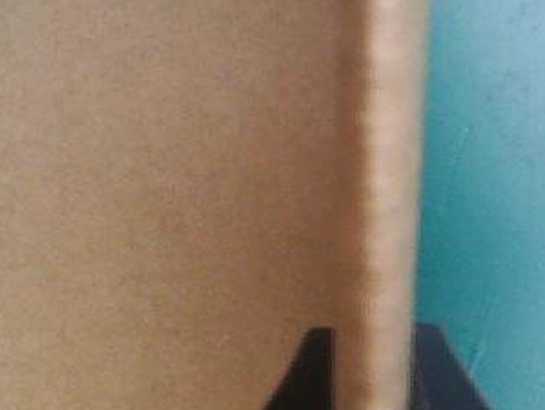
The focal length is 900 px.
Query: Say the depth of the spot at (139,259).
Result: 0.184 m
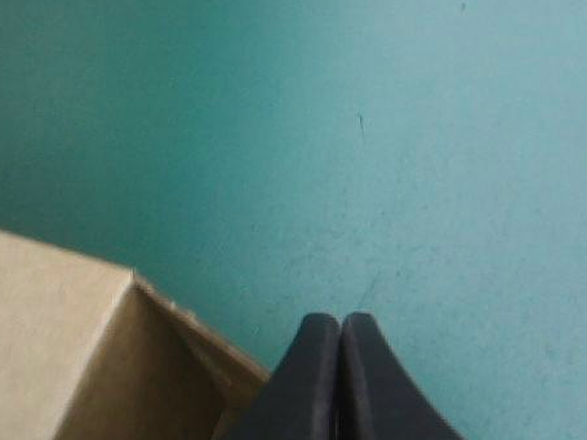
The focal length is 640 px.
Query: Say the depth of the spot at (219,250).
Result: 0.347 m
